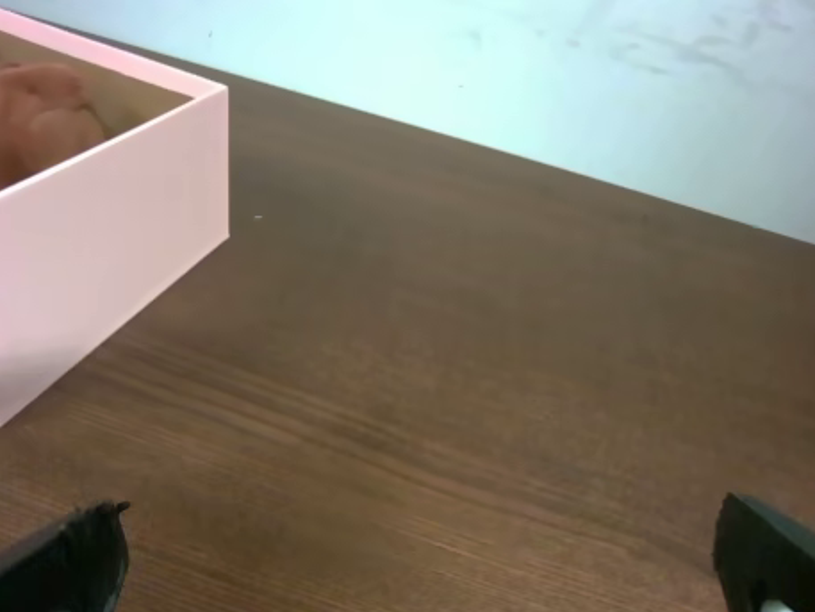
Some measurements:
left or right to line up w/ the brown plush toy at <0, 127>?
The answer is left.
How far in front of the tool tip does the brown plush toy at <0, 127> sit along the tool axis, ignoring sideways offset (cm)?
About 23.8 cm along the axis.
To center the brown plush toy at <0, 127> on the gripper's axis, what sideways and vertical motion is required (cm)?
Move 21.1 cm to the left and 3.8 cm up.
